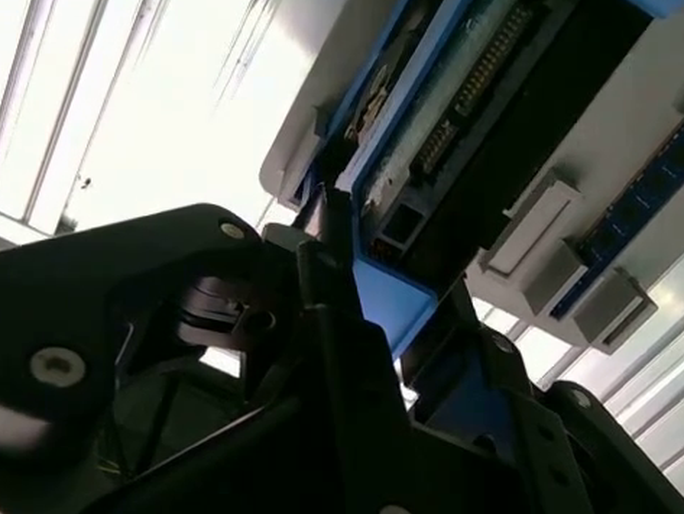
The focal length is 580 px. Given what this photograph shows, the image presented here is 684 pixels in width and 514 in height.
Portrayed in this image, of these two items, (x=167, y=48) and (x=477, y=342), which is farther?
(x=167, y=48)

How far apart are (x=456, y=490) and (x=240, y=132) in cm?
22.0

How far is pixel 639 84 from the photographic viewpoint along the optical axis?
0.252m

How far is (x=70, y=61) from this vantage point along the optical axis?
254mm

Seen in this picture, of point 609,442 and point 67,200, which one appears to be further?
point 67,200

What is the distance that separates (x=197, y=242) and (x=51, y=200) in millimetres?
223

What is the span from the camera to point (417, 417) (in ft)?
0.407

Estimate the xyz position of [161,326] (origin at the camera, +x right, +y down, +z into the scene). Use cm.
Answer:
(-3.2, 1.2, 10.2)

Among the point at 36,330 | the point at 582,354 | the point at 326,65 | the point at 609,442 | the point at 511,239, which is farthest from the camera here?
the point at 582,354

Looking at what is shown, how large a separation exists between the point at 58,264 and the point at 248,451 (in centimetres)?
3.7

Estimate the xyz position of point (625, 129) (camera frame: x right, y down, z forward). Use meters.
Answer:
(0.129, -0.058, 0.261)

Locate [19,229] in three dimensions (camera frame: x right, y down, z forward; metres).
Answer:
(-0.164, -0.014, 0.291)

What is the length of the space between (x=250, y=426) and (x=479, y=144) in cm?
7.2

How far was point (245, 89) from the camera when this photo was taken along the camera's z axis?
26.0cm

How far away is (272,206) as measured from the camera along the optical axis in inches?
11.34

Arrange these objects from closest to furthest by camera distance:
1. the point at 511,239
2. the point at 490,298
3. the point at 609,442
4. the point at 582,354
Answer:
the point at 609,442 → the point at 511,239 → the point at 490,298 → the point at 582,354

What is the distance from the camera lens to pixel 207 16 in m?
0.246

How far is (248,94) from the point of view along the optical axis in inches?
10.30

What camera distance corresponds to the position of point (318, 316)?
0.091 meters

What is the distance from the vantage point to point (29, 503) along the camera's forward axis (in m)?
0.059

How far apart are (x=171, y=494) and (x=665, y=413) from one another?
14.86 inches

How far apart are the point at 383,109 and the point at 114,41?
0.482 feet

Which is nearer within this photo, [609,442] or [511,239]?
[609,442]
